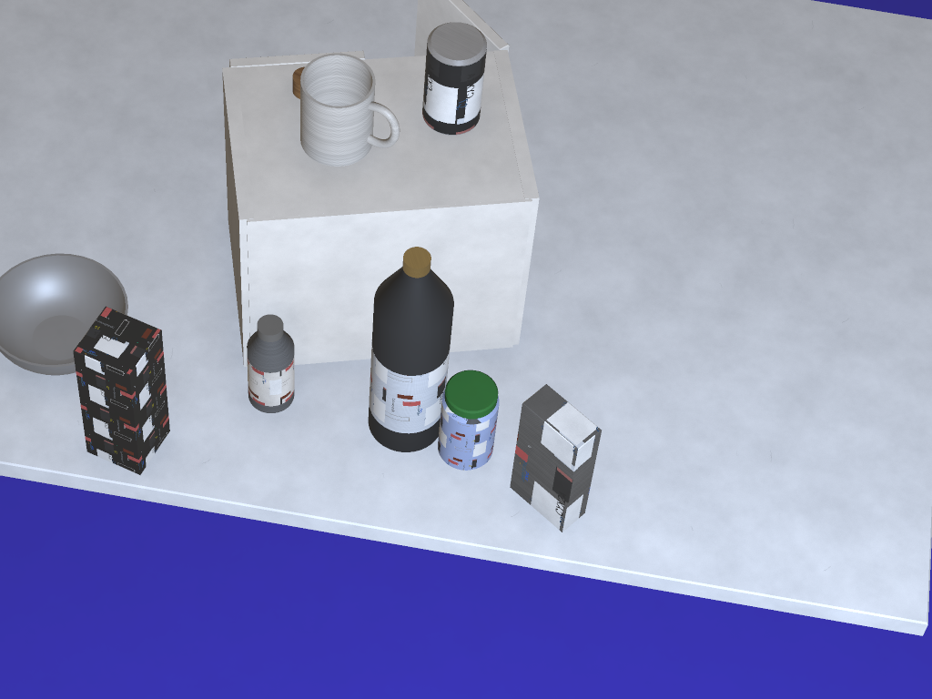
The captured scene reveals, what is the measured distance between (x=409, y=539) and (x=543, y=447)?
8.01 inches

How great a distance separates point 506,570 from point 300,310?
2.823ft

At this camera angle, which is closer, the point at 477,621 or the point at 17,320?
the point at 17,320

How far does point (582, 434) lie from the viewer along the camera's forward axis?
238.1 cm

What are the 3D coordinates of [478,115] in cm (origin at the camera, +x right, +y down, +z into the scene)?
(1.4, -26.6, 248.2)

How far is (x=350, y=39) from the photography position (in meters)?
2.94

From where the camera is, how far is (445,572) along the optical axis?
3261 mm

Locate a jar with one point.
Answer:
(468, 420)

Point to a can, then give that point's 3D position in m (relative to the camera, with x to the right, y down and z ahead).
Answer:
(454, 78), at (-0.013, -0.298, 2.406)

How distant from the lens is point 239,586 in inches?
126.98

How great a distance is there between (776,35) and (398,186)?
31.25 inches

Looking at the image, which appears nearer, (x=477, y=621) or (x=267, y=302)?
(x=267, y=302)

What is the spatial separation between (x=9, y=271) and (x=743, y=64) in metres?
1.03

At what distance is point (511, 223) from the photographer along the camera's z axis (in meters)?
2.46

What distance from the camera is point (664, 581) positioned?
8.159 ft

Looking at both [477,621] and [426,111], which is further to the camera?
[477,621]

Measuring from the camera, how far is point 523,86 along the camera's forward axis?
2.91 meters

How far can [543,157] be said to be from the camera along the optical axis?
2842mm

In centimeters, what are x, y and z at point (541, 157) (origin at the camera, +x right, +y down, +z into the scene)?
(9.9, -25.0, 284.3)
